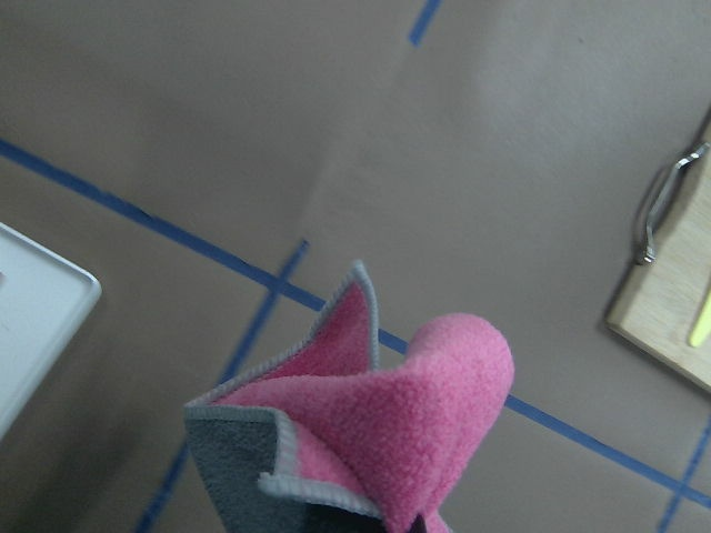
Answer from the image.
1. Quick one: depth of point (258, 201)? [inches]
14.3 inches
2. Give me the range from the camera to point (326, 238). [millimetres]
375 millimetres
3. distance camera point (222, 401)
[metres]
0.187 metres
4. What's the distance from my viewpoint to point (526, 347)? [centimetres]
41.3 centimetres
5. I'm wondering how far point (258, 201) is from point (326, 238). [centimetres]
5.4 centimetres
